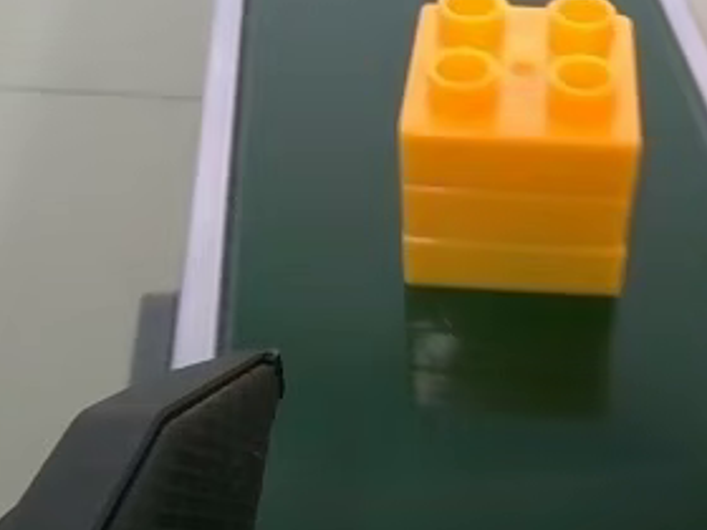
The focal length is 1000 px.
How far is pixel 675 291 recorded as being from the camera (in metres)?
0.137

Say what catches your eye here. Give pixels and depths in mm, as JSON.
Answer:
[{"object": "yellow-orange block", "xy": [518, 142], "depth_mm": 123}]

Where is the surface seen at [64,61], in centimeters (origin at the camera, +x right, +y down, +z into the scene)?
(-8.4, -6.0, 31.6)

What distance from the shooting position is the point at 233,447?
0.092 m

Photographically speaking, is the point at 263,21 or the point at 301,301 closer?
the point at 301,301

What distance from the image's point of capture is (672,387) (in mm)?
125

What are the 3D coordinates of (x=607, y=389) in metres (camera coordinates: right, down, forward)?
(0.033, 0.016, 0.126)

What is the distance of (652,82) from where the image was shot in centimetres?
17.4

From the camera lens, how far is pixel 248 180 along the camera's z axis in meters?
0.159

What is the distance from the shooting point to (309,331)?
5.41 inches

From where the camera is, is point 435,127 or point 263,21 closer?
point 435,127

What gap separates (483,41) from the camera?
0.133 m

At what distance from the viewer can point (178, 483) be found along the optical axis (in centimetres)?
7.8

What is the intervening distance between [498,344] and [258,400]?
4.3cm

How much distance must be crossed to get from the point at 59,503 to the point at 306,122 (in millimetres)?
106

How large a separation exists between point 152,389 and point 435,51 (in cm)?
6.5

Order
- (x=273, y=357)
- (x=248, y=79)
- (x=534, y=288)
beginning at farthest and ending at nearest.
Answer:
1. (x=248, y=79)
2. (x=534, y=288)
3. (x=273, y=357)
